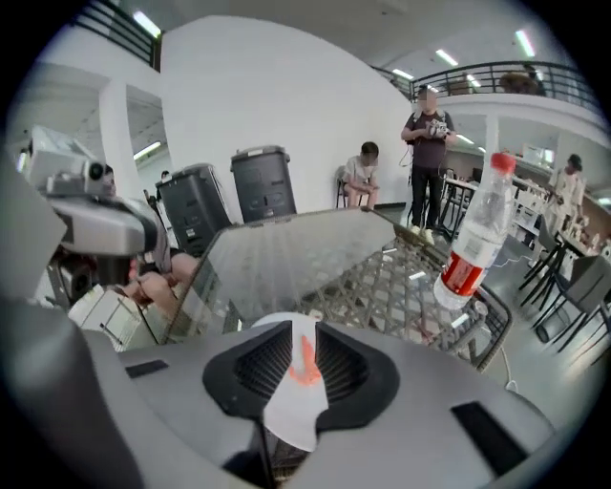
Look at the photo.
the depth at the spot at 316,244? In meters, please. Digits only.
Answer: 0.39
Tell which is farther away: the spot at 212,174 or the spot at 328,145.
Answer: spot at 328,145
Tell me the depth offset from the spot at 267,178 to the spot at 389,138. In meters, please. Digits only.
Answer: 0.53
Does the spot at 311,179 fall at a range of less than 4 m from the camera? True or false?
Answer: true
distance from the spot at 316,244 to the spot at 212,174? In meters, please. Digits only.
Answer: 1.50
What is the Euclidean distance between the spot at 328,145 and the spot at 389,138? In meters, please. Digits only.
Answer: 1.05
